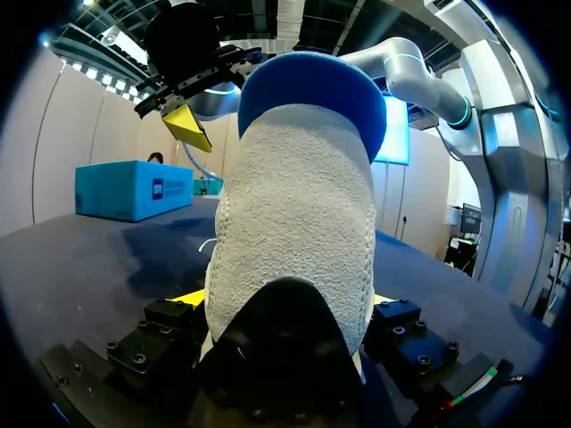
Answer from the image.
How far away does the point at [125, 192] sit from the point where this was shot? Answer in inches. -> approx. 12.3 in
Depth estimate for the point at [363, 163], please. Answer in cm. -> approx. 7.9 cm
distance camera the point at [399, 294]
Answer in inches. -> approx. 6.7 in
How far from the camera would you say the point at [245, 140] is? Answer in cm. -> approx. 8.1 cm
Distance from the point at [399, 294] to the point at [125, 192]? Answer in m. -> approx. 0.529 m
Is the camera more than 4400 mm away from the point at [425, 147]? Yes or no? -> no
